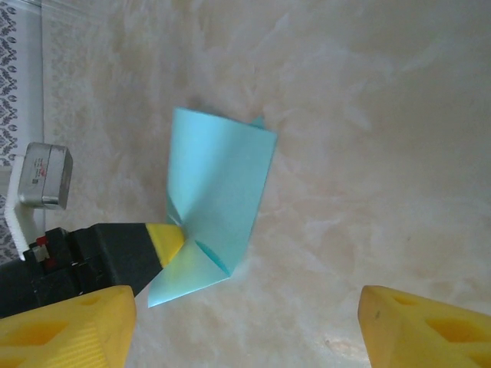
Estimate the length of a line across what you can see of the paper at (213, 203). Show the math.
Physical size: about 13.1 cm
Edge pixels: (202, 288), (226, 119)
Size in pixels = sqrt((226 - 202)^2 + (288 - 119)^2) = 171 px
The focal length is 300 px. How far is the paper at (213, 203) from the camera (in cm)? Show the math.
Depth = focal length * physical size / size in pixels = 300 * 13.1 / 171 = 23.0 cm
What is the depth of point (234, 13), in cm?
21.3
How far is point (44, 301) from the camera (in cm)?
16.9
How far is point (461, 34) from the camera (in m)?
0.121
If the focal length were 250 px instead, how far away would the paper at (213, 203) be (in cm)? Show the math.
Depth = focal length * physical size / size in pixels = 250 * 13.1 / 171 = 19.2 cm
